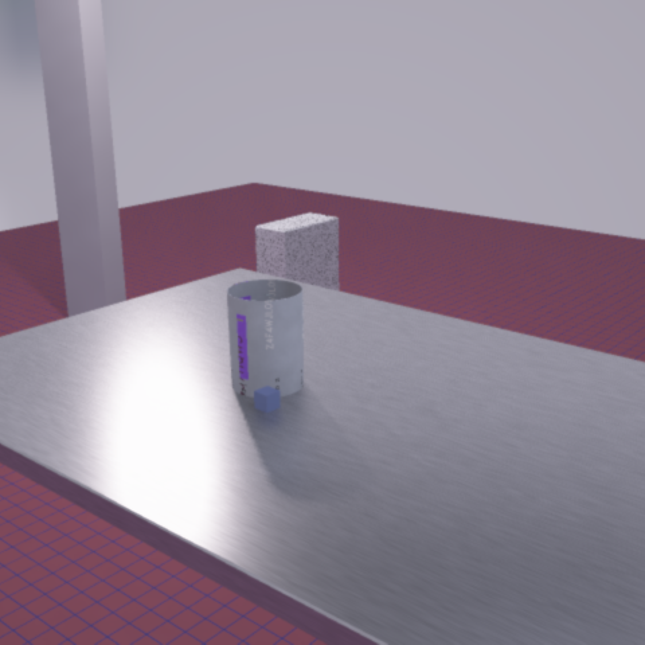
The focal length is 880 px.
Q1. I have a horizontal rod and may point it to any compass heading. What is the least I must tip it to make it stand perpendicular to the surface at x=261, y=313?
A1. 0°

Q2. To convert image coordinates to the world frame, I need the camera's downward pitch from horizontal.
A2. 19°

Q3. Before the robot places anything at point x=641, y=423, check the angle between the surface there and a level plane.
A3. 0°

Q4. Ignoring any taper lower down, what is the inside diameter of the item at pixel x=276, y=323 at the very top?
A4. 0.091 meters

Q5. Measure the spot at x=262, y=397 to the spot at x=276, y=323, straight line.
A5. 0.089 meters

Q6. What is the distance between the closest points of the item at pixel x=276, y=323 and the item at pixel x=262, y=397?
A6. 0.013 meters

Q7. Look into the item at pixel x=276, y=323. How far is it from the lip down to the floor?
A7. 0.117 meters

